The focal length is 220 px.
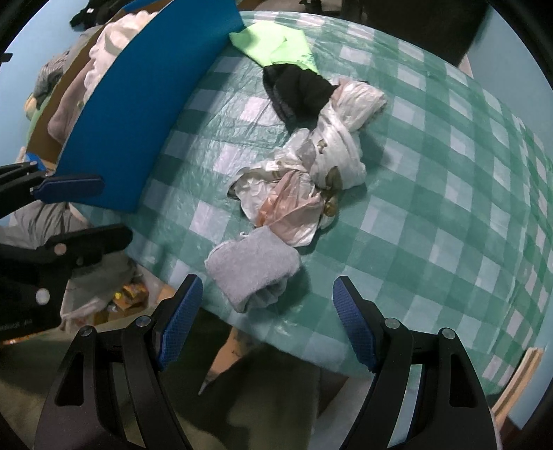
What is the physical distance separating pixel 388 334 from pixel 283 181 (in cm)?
11.6

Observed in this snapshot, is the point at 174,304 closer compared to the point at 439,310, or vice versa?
the point at 174,304

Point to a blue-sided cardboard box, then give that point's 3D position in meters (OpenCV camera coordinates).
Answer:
[146,99], at (-0.122, -0.121, 0.154)

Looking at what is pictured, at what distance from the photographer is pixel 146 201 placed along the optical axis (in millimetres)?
201

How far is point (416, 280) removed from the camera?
0.153 meters

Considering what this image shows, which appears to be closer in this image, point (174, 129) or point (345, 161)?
point (345, 161)

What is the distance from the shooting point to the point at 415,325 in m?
0.148

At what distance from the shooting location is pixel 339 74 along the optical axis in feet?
0.595

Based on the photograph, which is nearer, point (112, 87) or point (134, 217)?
point (112, 87)

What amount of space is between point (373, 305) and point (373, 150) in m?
0.138

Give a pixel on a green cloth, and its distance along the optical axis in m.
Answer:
[271,43], 0.194 m

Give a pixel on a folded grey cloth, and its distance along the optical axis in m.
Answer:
(253, 265), 0.130 m

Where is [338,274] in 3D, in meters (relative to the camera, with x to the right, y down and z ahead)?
(0.049, 0.039, 0.165)

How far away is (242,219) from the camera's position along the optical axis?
7.16 inches

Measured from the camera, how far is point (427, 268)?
15.2 cm

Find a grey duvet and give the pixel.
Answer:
[48,76]

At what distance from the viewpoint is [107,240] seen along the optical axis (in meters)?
0.092

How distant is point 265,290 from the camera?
0.136 m

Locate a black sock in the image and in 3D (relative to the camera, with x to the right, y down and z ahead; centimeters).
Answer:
(298, 88), at (1.9, -11.0, 15.0)

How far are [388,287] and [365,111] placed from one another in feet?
0.451

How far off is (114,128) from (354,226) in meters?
0.223

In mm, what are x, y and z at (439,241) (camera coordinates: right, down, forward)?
(146, 14, 152)
